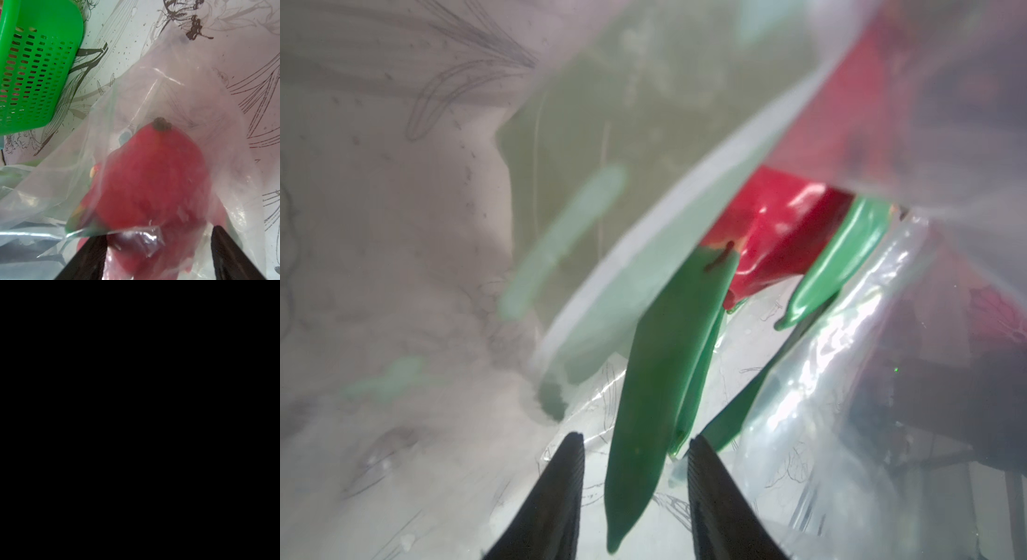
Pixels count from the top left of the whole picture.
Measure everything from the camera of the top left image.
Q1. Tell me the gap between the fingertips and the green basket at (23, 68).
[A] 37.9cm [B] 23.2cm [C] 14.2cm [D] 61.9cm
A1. B

